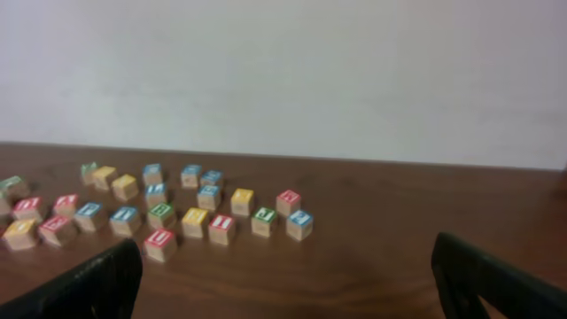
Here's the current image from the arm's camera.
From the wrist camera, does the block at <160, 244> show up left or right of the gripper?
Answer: left
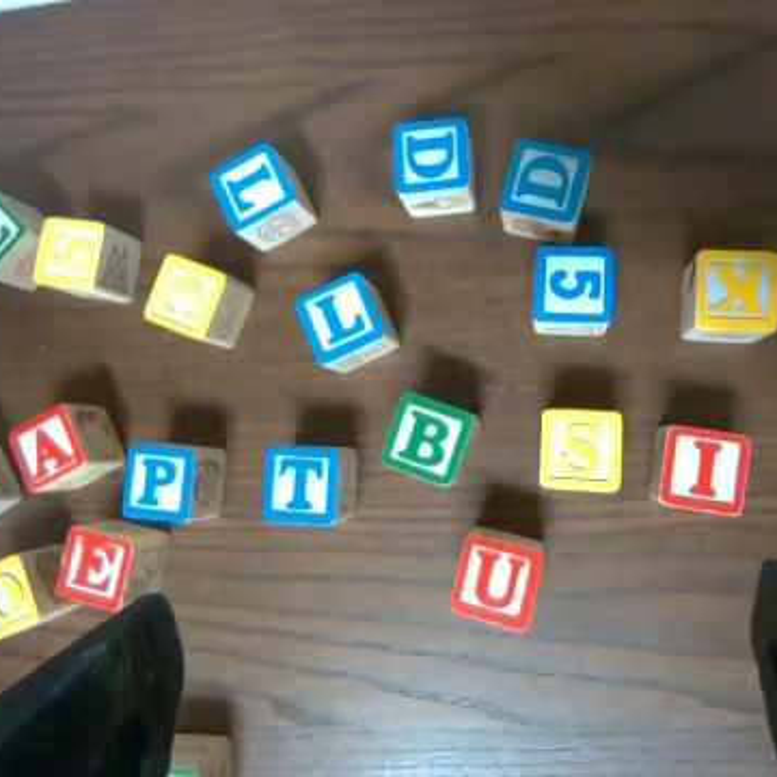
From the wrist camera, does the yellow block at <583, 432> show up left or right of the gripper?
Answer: right
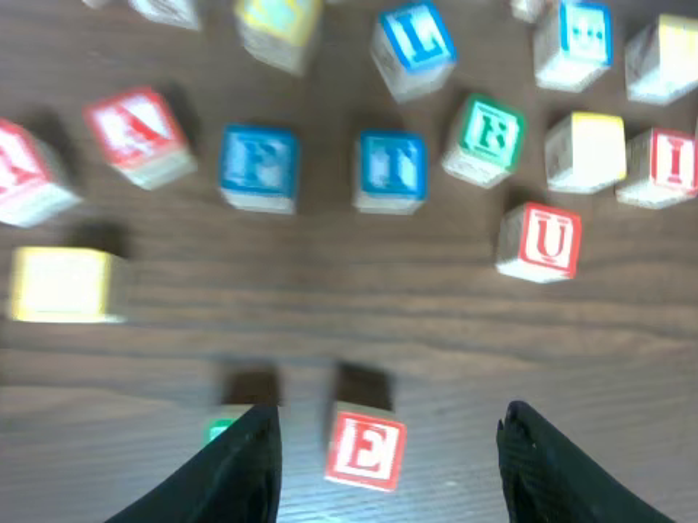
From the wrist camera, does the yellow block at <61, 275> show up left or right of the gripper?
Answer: left
